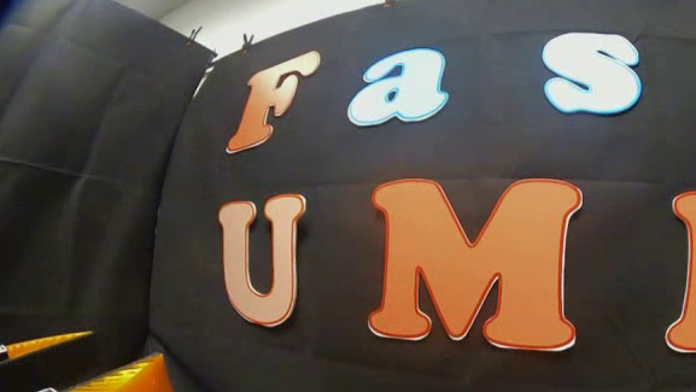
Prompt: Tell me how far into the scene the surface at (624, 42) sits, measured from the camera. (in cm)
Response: 56.7 centimeters.

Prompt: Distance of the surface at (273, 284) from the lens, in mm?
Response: 829 millimeters.

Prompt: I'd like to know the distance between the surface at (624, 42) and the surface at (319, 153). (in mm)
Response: 675 millimeters.

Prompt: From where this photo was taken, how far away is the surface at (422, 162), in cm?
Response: 70.6 centimeters.

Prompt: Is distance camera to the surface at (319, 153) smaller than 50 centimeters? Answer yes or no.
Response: No.

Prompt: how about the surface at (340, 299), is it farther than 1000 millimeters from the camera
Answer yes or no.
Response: No.

